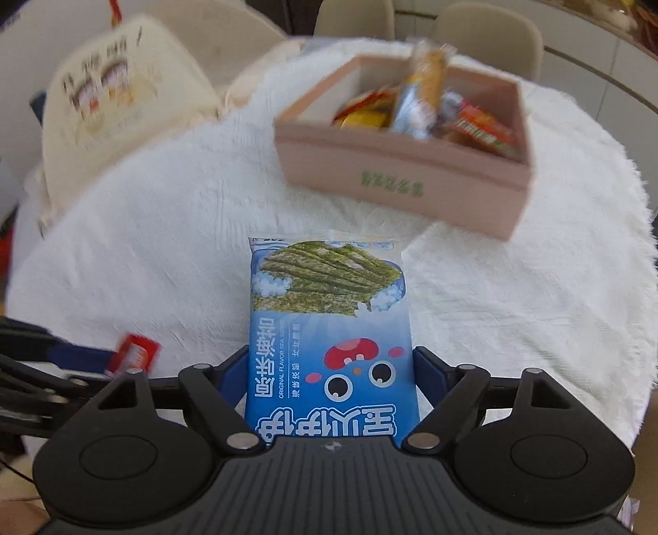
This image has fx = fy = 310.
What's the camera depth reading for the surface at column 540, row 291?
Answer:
From the viewpoint of this photo, the surface at column 540, row 291 is 18.2 cm away.
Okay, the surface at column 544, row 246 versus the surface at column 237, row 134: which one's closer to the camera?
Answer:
In this photo, of the surface at column 544, row 246 and the surface at column 237, row 134, the one closer to the camera is the surface at column 544, row 246.
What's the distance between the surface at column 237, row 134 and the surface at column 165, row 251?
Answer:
Straight-line distance, the surface at column 237, row 134 to the surface at column 165, row 251: 18.1 cm.
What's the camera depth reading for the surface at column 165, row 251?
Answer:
The camera sees the surface at column 165, row 251 at a depth of 24.5 cm.
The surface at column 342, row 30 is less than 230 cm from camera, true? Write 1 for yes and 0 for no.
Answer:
1
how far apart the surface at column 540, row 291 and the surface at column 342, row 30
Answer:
The estimated distance from the surface at column 342, row 30 to the surface at column 540, row 291 is 140.3 cm.
